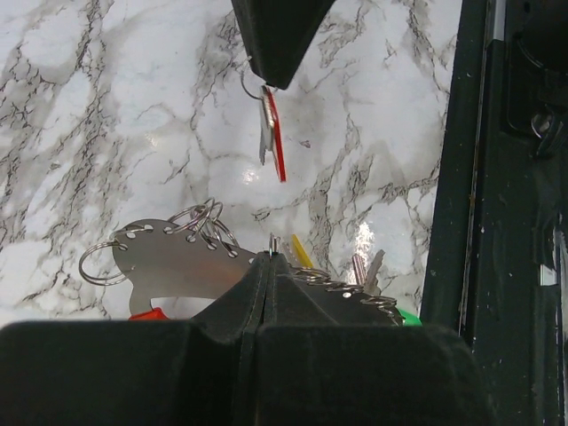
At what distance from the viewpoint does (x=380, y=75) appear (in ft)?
1.00

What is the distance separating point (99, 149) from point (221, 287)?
0.16 m

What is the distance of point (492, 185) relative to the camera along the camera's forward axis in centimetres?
27.9

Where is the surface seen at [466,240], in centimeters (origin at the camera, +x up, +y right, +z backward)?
(-1.7, 13.7, -26.3)

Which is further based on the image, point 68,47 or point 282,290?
point 68,47

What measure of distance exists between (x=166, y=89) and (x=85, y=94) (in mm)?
61

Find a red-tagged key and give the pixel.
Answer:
(273, 134)

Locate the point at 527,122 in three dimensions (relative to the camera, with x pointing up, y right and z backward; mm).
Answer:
(80, 206, -293)

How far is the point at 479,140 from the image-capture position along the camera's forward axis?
0.30 m

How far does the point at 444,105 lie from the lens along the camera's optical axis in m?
0.30

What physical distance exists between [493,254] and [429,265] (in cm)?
5.1

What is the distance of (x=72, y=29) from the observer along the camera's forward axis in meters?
0.29

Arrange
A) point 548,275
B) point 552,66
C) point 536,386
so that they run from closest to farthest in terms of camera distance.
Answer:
point 536,386, point 548,275, point 552,66

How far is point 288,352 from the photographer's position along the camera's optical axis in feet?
0.10

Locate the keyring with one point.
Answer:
(169, 259)

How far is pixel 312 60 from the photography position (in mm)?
303

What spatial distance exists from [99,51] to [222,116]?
0.12 meters

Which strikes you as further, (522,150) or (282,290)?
(522,150)

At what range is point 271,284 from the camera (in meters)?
0.11
